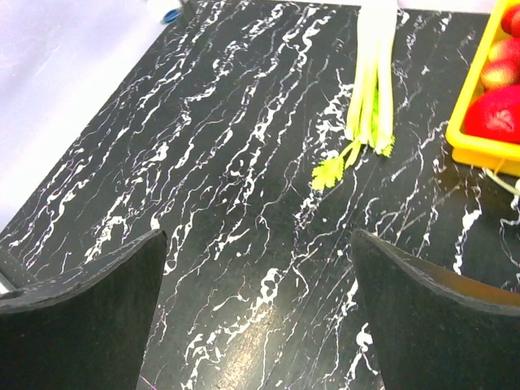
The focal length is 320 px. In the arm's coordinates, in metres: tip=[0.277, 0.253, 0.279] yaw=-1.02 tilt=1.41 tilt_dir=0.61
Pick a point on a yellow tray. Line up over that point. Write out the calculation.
Yellow tray: pixel (499, 156)
Where the gripper would land: (337, 324)
Offset right in the picture: about 0.199 m
Offset up in the picture: about 0.151 m
Picture right, in the arm's axes = (cos(yaw), sin(yaw)) = (cos(-1.02), sin(-1.02)) = (0.523, -0.852)
Picture up, in the arm's axes = (-sin(yaw), cos(yaw)) = (0.852, 0.523)
Move = offset right * picture right + offset up * picture up = 0.199 * (0.523, -0.852) + 0.151 * (0.852, 0.523) = (0.233, -0.091) m
New position = tip + move = (0.277, 0.253) + (0.233, -0.091) = (0.510, 0.162) m
Length of the move = sqrt(0.233^2 + (-0.091)^2) = 0.250 m
Already lined up (within 0.02 m)? 0.250 >= 0.02, so no
